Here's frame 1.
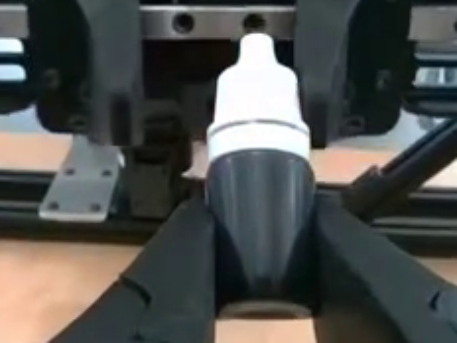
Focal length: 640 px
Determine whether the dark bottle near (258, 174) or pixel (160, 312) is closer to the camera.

Pixel (160, 312)

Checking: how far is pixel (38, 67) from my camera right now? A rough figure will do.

0.17 meters

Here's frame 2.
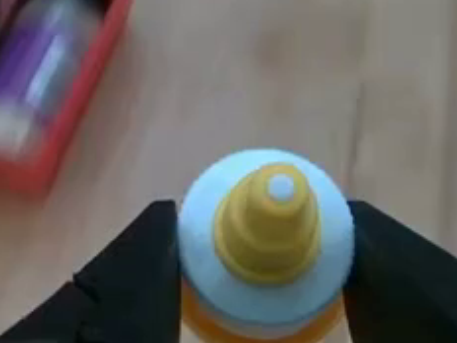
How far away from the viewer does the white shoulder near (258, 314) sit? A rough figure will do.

0.09 meters

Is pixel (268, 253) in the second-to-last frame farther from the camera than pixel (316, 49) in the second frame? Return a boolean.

False

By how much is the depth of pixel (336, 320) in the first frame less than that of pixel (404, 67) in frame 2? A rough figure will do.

0.27 meters

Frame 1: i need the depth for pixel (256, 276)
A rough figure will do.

0.09 meters

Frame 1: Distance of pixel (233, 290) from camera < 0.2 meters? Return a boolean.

True

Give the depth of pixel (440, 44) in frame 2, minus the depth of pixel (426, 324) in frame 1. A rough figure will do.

0.31 meters

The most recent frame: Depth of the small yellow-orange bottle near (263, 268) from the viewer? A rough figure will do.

0.09 meters

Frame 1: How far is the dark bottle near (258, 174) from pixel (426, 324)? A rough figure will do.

0.04 meters

